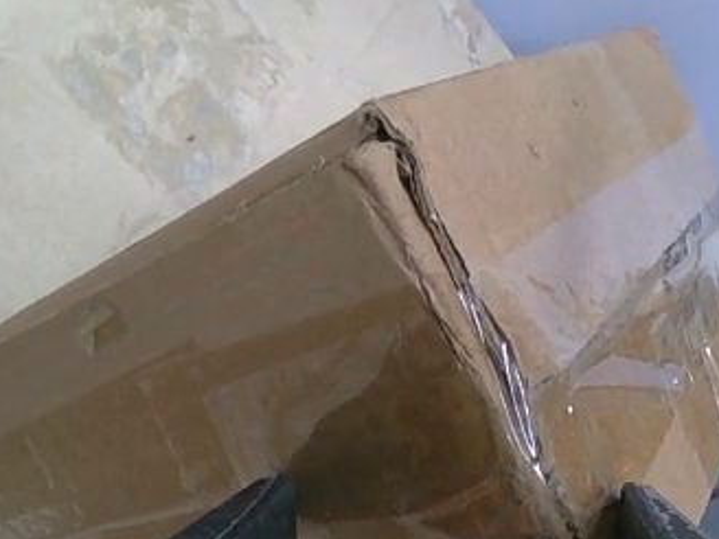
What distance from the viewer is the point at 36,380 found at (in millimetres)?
177

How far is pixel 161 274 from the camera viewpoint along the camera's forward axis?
14.6cm

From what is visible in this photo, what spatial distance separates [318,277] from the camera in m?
0.128

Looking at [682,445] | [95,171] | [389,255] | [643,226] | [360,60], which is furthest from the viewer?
[360,60]

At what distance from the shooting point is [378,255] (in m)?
0.121

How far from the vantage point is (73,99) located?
0.381 meters

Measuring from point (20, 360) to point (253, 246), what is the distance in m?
0.070

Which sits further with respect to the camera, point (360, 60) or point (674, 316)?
point (360, 60)

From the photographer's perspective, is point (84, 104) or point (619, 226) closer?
point (619, 226)

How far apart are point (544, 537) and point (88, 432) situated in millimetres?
94

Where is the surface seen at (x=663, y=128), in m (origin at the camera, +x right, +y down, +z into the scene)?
(0.082, -0.038, 0.226)

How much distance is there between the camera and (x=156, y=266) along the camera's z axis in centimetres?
14.6

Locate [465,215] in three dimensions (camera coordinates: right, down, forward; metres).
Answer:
(0.016, -0.008, 0.131)

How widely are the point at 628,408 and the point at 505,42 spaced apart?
0.681 m

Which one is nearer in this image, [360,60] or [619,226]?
[619,226]

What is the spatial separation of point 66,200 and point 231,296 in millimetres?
240

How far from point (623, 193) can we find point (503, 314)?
0.073m

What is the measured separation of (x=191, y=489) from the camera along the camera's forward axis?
0.162m

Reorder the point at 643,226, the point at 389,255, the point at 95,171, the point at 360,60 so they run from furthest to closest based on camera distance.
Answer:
1. the point at 360,60
2. the point at 95,171
3. the point at 643,226
4. the point at 389,255

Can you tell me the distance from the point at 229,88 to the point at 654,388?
33.4cm

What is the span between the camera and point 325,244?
0.126m

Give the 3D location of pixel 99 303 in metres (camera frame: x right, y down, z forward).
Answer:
(-0.045, 0.006, 0.158)

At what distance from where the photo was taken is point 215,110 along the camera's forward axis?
17.39 inches
